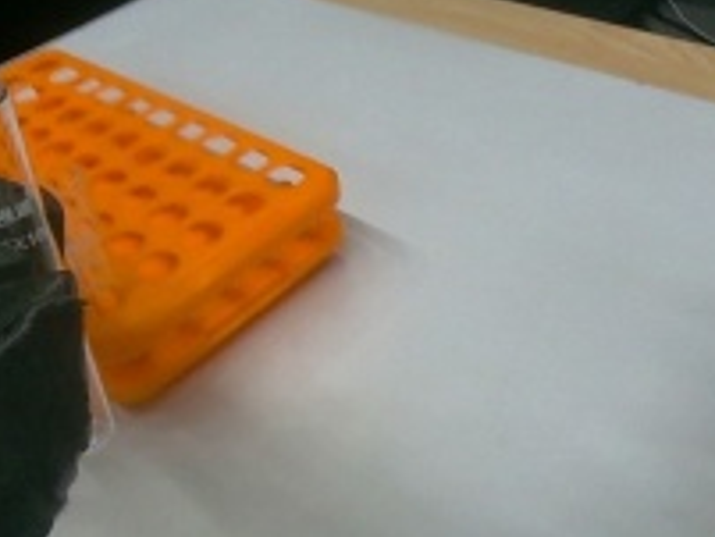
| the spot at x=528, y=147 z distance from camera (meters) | 0.400 |
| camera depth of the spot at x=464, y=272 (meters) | 0.337 |
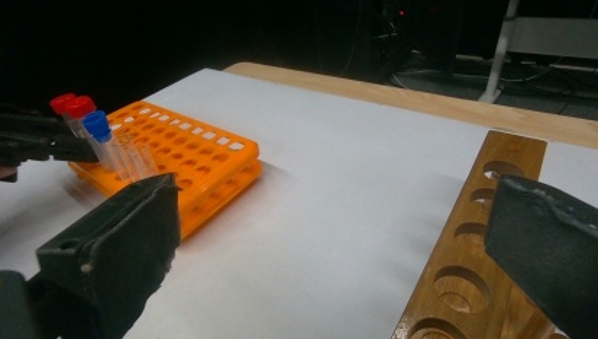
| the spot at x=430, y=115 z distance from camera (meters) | 0.405 |
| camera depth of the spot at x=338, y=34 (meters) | 1.491 |
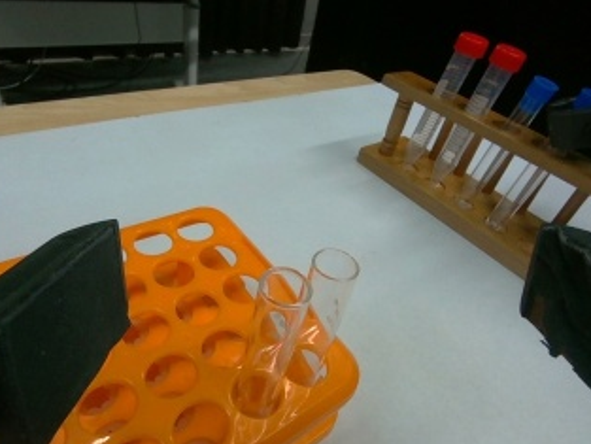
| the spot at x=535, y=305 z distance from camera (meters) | 0.081 |
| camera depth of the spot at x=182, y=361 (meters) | 0.154 |
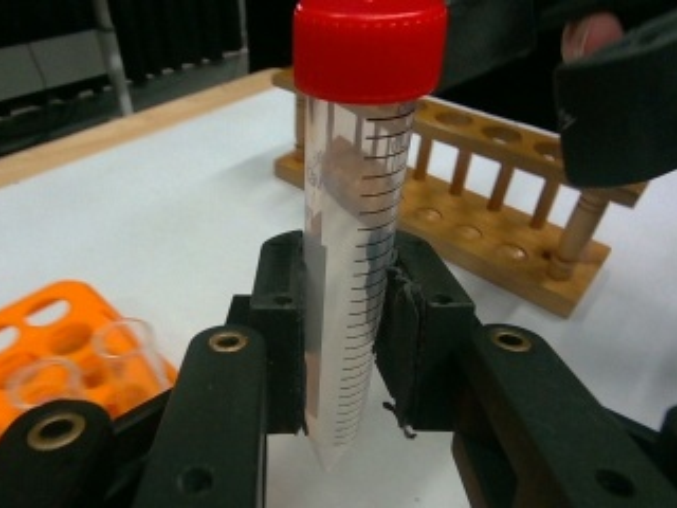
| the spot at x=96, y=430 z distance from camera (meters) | 0.057 |
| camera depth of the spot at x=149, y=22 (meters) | 2.021 |
